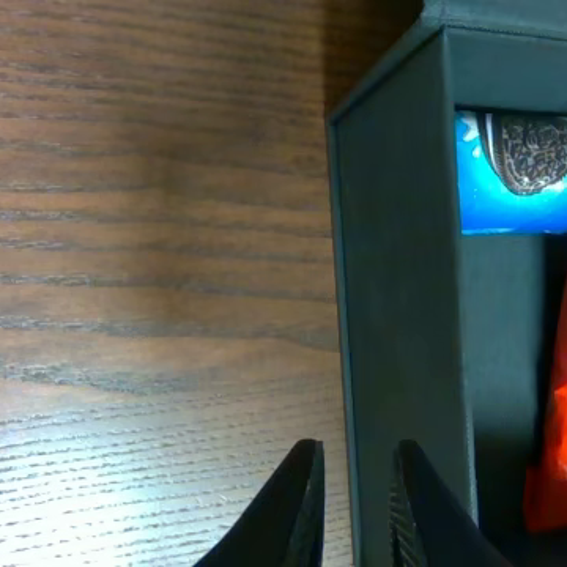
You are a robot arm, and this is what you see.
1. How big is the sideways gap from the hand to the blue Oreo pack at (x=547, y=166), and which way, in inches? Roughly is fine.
Right by 3in.
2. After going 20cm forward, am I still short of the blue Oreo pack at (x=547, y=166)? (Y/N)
N.
